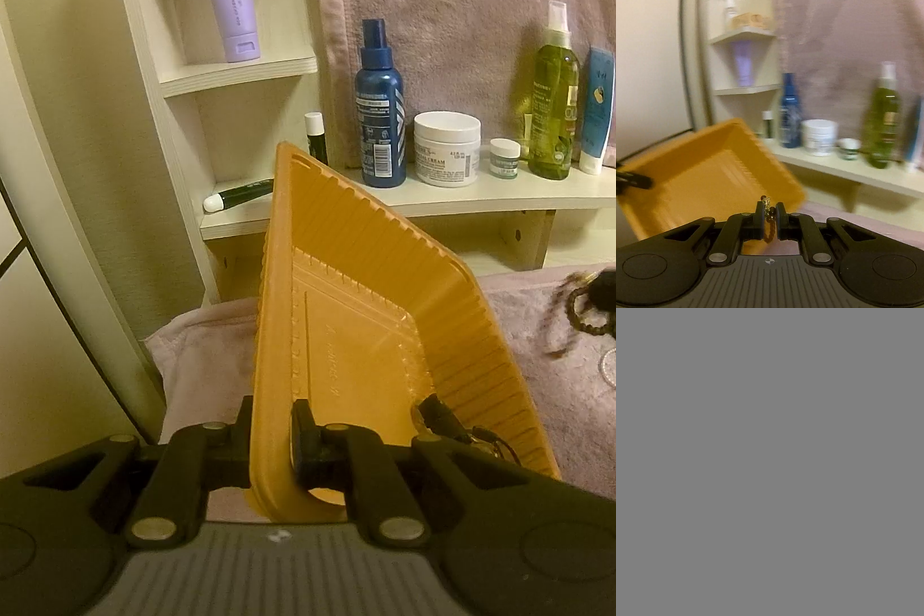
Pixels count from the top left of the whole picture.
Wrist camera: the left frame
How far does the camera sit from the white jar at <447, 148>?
Its depth is about 0.333 m.
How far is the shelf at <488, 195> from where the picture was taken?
Close to 0.342 m.
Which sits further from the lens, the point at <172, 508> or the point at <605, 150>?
Farther: the point at <605, 150>
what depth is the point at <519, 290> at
Approximately 0.380 m.
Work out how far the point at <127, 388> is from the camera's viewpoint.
Around 0.569 m.
